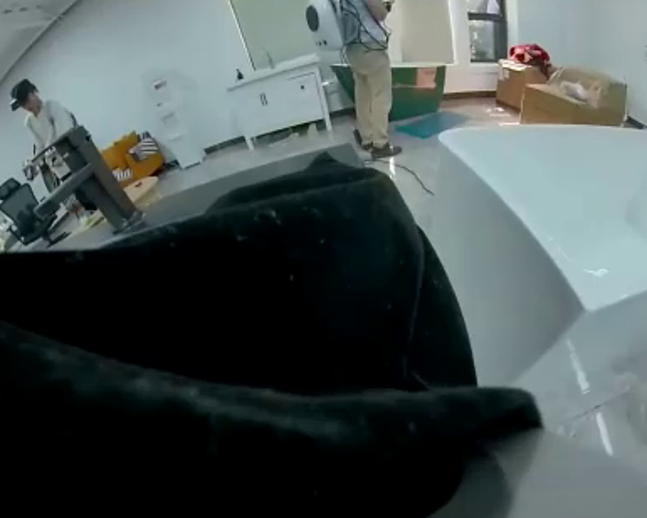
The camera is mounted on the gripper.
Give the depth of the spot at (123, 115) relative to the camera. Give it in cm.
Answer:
I'd estimate 249.3 cm.
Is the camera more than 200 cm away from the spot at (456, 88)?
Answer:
yes
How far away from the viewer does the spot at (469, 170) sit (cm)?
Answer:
63.6 cm.
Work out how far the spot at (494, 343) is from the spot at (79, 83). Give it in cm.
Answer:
467.0 cm
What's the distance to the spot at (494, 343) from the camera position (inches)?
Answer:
Maybe 24.2 in.
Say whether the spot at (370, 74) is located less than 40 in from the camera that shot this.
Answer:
no
